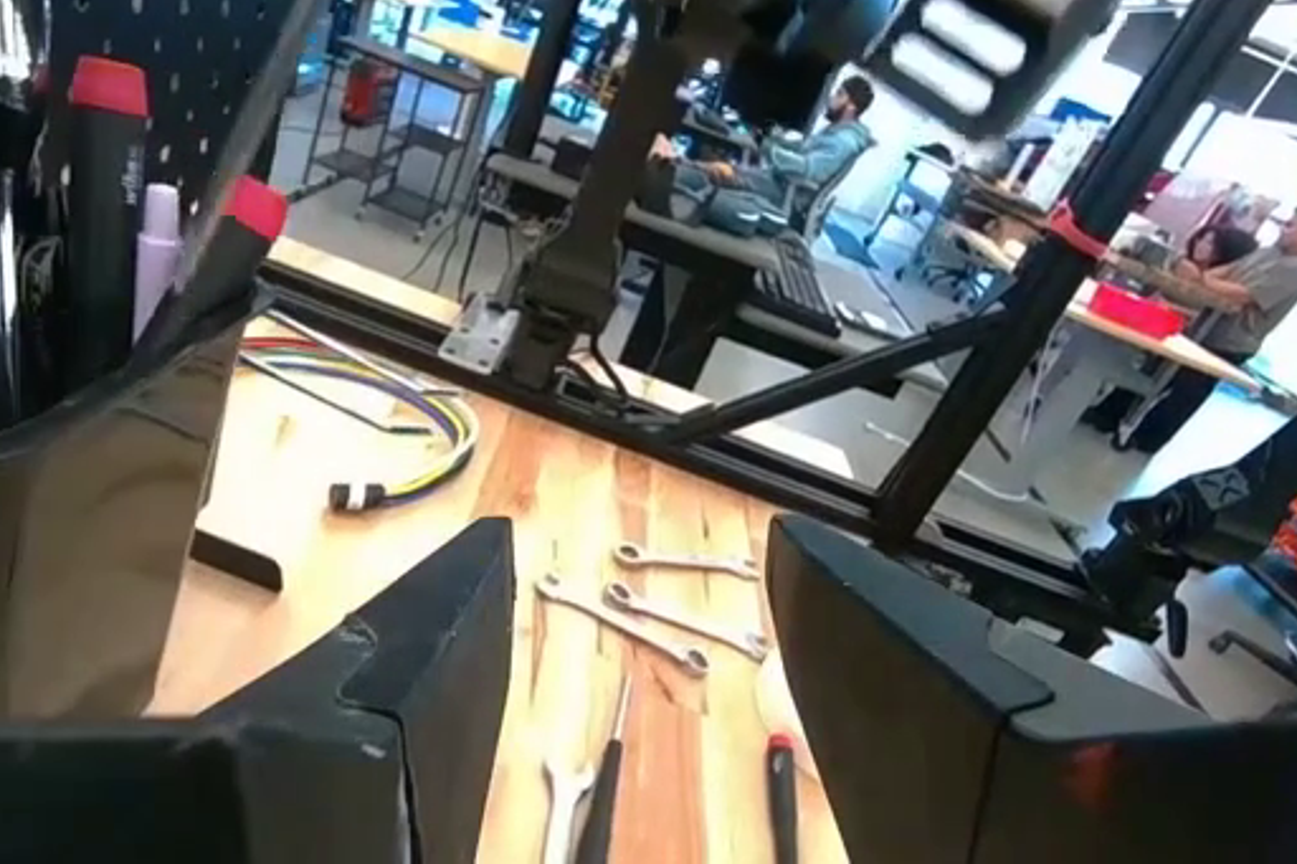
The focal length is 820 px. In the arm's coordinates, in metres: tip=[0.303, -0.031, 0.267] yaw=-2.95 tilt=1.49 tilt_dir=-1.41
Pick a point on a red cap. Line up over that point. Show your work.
Red cap: pixel (107, 87)
Where the gripper would land: below the picture
Gap right in the picture ≈ -0.116 m
Gap up in the picture ≈ 0.090 m
Picture right, in the arm's axes = (cos(yaw), sin(yaw)) = (cos(-2.95), sin(-2.95)) = (-0.982, -0.190)
Picture up, in the arm's axes = (-sin(yaw), cos(yaw)) = (0.190, -0.982)
Move = gap right × picture right + gap up × picture up = -0.116 × (-0.982, -0.190) + 0.090 × (0.190, -0.982) = (0.131, -0.066) m
New position = tip + move = (0.303, -0.031) + (0.131, -0.066) = (0.434, -0.097) m
Distance to move = √(0.131² + (-0.066)²) = 0.147 m
Lined up before the move (within 0.02 m)? 0.147 ≥ 0.02, so no
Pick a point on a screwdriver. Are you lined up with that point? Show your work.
Screwdriver: pixel (601, 809)
Where the gripper would land: below the picture
Gap right in the picture ≈ 0.105 m
Gap up in the picture ≈ 0.193 m
Picture right, in the arm's axes = (cos(yaw), sin(yaw)) = (cos(-2.95), sin(-2.95)) = (-0.982, -0.190)
Picture up, in the arm's axes = (-sin(yaw), cos(yaw)) = (0.190, -0.982)
Move = gap right × picture right + gap up × picture up = 0.105 × (-0.982, -0.190) + 0.193 × (0.190, -0.982) = (-0.066, -0.209) m
New position = tip + move = (0.303, -0.031) + (-0.066, -0.209) = (0.237, -0.240) m
Distance to move = √((-0.066)² + (-0.209)²) = 0.219 m
Lined up (within 0.02 m)? 0.219 ≥ 0.02, so no
